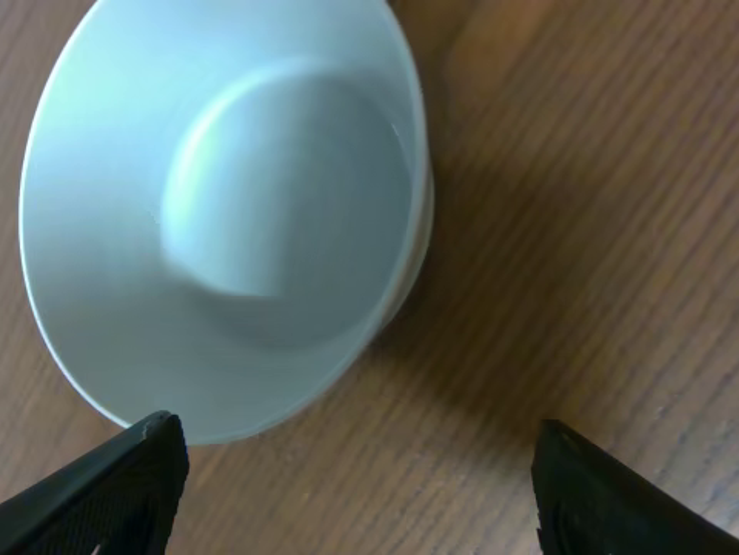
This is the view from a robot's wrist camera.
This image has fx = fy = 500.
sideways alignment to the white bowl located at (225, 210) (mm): 43 to the left
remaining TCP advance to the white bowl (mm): 88
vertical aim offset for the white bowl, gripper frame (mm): 22 up
